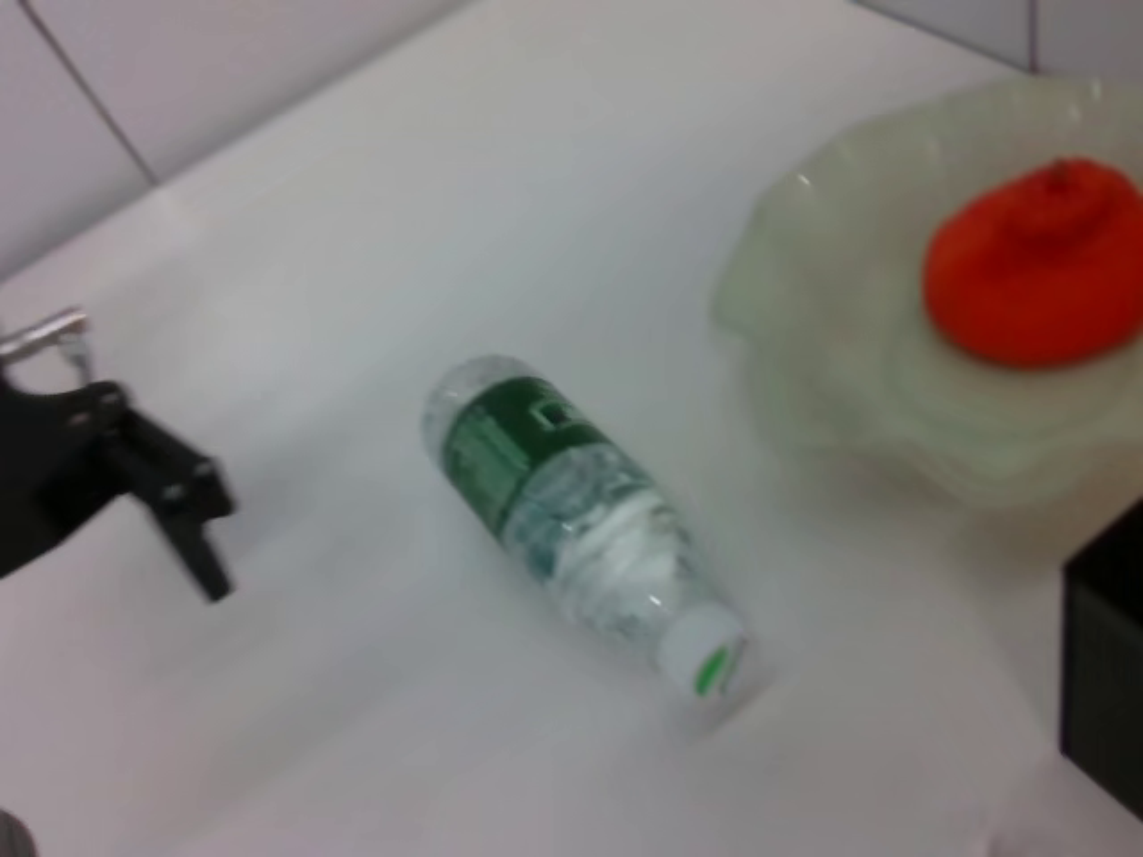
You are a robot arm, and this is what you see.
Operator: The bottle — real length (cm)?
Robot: 17.6 cm
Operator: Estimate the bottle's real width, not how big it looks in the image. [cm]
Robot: 5.6 cm
